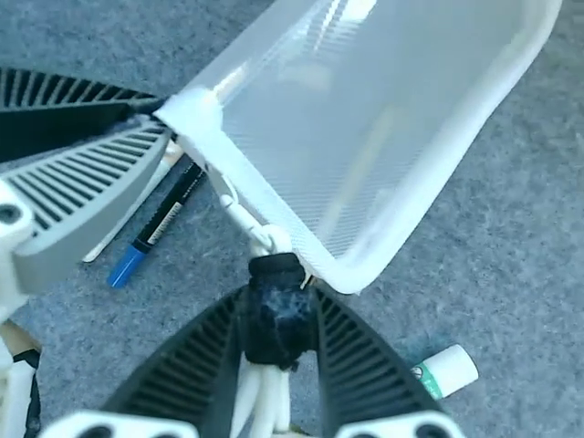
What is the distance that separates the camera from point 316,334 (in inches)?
4.39

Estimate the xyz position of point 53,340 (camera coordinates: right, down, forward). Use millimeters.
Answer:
(-140, 68, 231)

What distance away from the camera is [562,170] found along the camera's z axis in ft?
0.804

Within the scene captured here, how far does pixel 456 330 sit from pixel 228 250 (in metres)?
0.137

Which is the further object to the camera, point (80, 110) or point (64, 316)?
point (64, 316)

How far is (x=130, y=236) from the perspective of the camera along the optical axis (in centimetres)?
24.0

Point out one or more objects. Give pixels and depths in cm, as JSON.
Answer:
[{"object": "glue stick", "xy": [448, 370], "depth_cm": 21.4}, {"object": "blue-capped pen", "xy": [156, 228], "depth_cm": 23.1}]

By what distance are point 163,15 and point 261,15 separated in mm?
62

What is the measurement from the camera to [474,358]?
0.230 m

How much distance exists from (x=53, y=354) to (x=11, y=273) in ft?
0.546

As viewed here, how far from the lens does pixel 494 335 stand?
0.760ft

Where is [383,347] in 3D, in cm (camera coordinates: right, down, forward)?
(1.9, 3.0, 9.8)

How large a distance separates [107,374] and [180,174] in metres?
0.119

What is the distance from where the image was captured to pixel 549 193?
243mm

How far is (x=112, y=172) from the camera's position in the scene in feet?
0.390

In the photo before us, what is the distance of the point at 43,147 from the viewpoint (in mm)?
134

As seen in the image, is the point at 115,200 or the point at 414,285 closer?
the point at 115,200

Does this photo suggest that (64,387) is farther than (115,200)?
Yes
